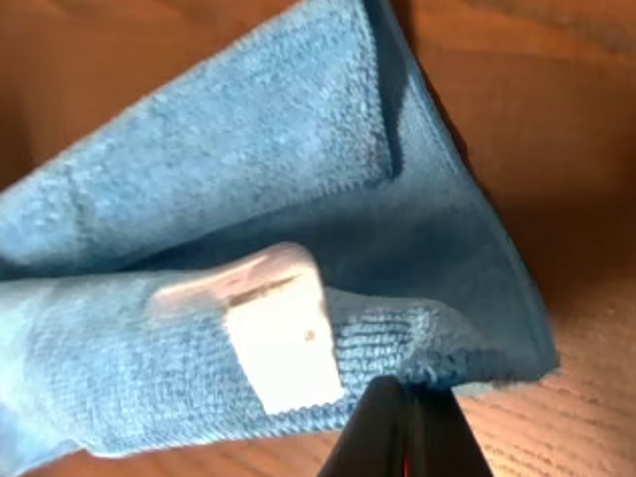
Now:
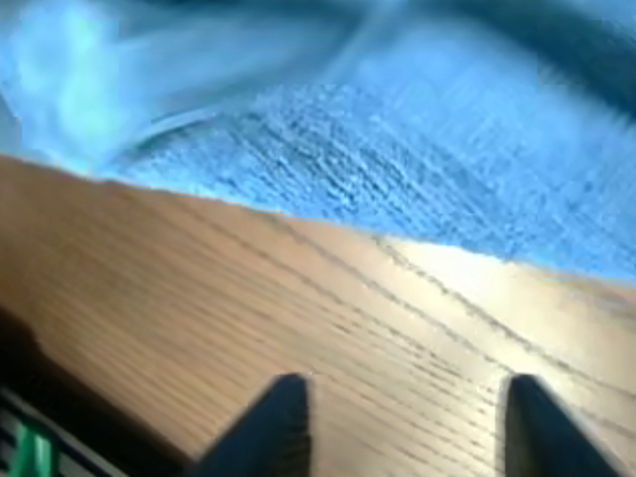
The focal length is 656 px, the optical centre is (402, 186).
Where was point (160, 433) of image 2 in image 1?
out of view
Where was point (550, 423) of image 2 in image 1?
on the gripper
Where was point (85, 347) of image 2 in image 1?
out of view
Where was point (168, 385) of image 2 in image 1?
out of view
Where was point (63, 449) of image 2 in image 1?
out of view
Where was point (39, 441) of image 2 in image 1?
out of view
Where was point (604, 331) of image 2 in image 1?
out of view
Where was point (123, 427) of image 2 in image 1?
out of view
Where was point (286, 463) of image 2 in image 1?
on the gripper
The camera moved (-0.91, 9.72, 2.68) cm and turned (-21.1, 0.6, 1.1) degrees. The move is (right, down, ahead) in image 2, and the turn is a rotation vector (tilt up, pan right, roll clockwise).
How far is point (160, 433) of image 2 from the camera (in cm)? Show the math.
In image 1: out of view, so can't triangulate
Depth by eye ≈ 29.7 cm
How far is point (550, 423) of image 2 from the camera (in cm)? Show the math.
In image 1: it moves with the camera, so can't triangulate
Depth by eye ≈ 7.6 cm
